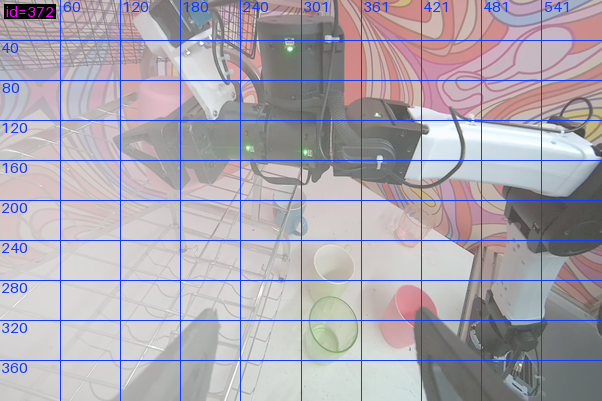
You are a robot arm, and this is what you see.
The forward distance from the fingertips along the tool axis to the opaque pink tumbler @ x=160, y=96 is 189 millimeters.
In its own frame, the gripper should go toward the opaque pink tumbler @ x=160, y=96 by 148 millimeters left and 51 millimeters up.
